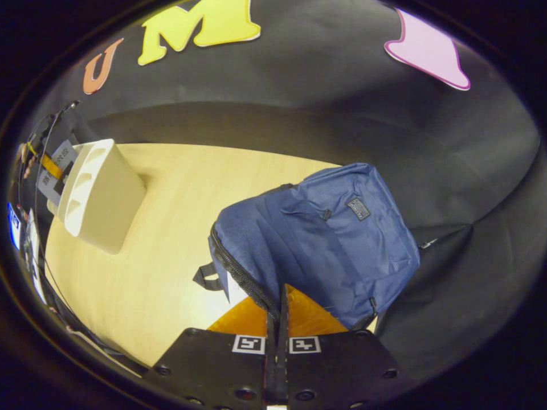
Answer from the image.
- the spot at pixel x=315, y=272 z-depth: 0.193 meters
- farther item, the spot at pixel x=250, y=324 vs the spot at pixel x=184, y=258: the spot at pixel x=184, y=258
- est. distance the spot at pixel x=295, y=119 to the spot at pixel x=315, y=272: 0.350 meters
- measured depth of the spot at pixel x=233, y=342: 0.059 meters
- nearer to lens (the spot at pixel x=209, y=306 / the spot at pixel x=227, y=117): the spot at pixel x=209, y=306
